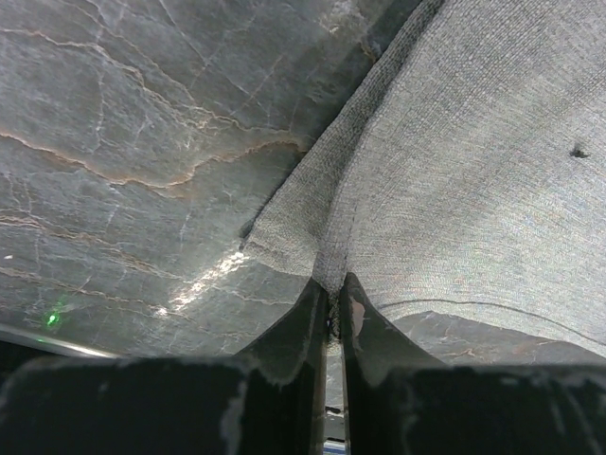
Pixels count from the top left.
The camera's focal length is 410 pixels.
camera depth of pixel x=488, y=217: 171 mm.
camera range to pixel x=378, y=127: 130 mm.
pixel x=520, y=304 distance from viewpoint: 230 mm.
